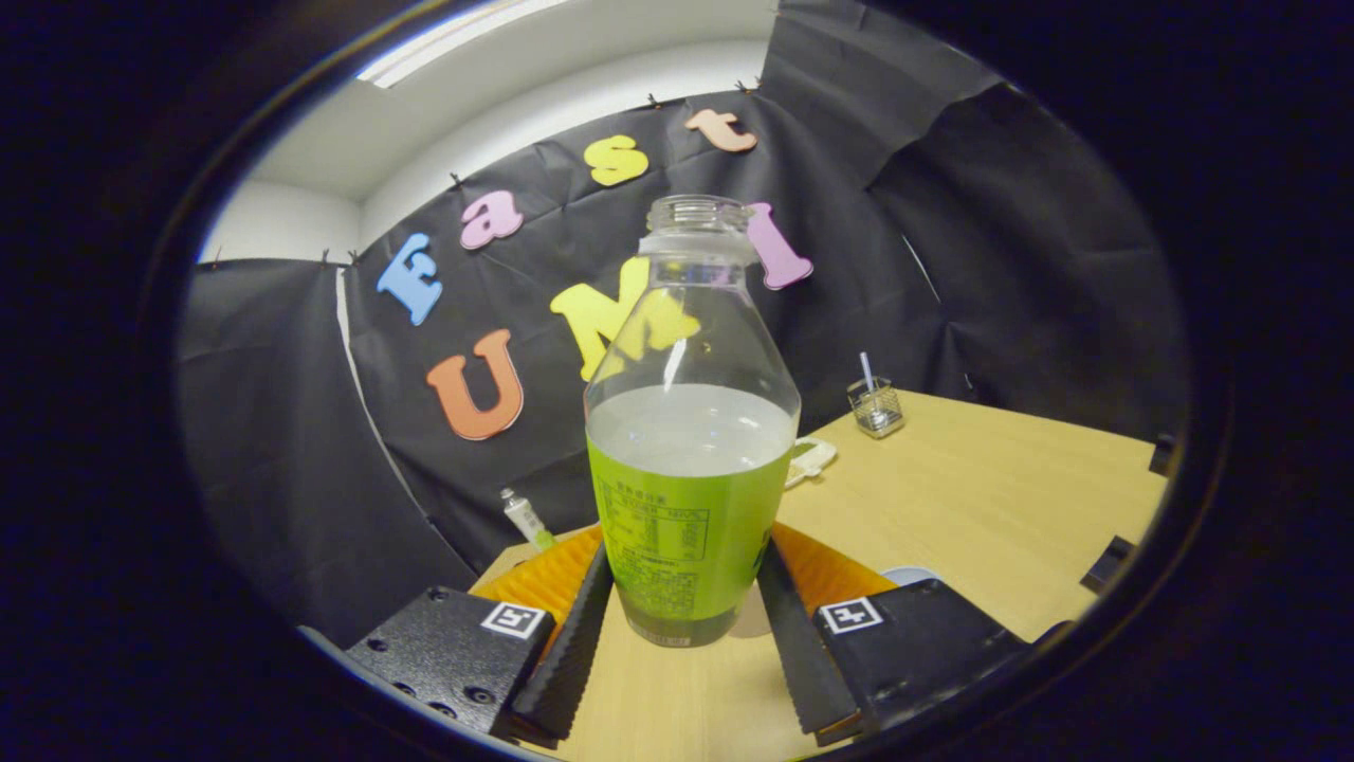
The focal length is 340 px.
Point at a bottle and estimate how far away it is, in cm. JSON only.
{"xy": [689, 398], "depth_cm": 8.0}
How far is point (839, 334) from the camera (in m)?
0.82
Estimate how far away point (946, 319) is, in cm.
80.8
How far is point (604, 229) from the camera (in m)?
0.80
